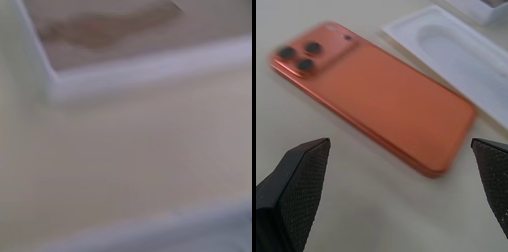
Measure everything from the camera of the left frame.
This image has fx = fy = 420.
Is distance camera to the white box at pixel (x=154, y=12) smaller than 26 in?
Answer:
Yes
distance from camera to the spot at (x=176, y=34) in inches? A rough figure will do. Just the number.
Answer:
11
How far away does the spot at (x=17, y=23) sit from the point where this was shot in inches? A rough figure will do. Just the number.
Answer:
10
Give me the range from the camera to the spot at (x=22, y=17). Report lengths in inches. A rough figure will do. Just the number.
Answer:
9
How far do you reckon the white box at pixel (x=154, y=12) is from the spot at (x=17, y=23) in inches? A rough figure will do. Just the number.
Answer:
4
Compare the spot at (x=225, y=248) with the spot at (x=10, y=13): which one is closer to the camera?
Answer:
spot at (x=225, y=248)
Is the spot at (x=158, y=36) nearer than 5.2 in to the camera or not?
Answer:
No
